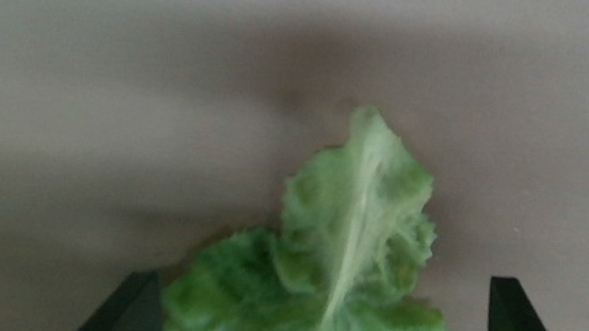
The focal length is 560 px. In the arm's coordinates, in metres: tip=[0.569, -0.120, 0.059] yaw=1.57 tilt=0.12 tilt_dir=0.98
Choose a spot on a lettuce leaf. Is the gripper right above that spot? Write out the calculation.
Lettuce leaf: pixel (321, 330)
Spot straight below the gripper: (323, 217)
Error right in the picture ≈ -0.002 m
Error up in the picture ≈ -0.043 m
Picture right, in the arm's axes = (cos(yaw), sin(yaw)) = (cos(1.57), sin(1.57)) = (0.001, 1.000)
Picture up, in the arm's axes = (-sin(yaw), cos(yaw)) = (-1.000, 0.001)
Move = error right · picture right + error up · picture up = -0.002 · (0.001, 1.000) + (-0.043) · (-1.000, 0.001) = (0.043, -0.002) m
Target = tip + move = (0.569, -0.120) + (0.043, -0.002) = (0.612, -0.122) m
Length of the move = √(0.043² + (-0.002)²) = 0.043 m
Lined up (within 0.02 m)? 0.043 ≥ 0.02, so no
